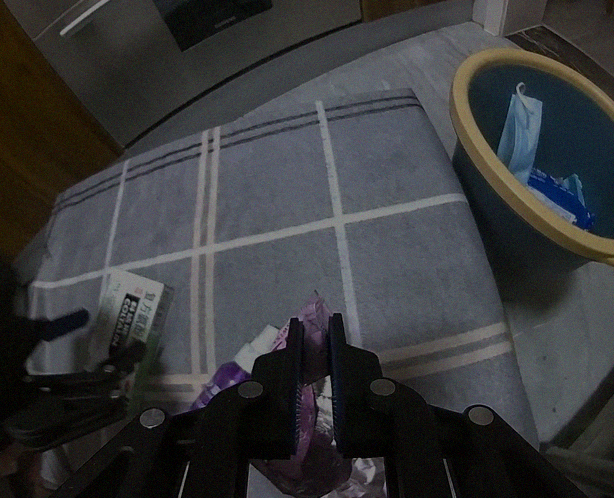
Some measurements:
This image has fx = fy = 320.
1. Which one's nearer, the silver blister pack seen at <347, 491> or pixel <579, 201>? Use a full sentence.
Out of the silver blister pack seen at <347, 491> and pixel <579, 201>, closest to the camera is the silver blister pack seen at <347, 491>.
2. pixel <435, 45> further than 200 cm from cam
No.
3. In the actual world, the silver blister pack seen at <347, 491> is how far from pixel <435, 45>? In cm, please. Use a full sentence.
Taking depth into account, the silver blister pack seen at <347, 491> and pixel <435, 45> are 90.8 cm apart.
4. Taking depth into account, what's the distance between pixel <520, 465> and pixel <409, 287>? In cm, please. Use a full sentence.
From pixel <520, 465> to pixel <409, 287> it is 18.5 cm.
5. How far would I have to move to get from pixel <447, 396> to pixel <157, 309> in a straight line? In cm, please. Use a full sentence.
Pixel <447, 396> and pixel <157, 309> are 23.6 cm apart.
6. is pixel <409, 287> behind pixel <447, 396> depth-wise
Yes.
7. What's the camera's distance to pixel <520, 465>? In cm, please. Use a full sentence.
The distance between the lens and pixel <520, 465> is 4.1 cm.
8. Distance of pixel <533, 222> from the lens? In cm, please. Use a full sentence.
Pixel <533, 222> appears at a camera distance of 18.6 cm.
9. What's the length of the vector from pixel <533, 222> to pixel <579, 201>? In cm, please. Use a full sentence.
The Euclidean distance from pixel <533, 222> to pixel <579, 201> measures 18.3 cm.
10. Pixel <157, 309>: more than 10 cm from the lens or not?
Yes.
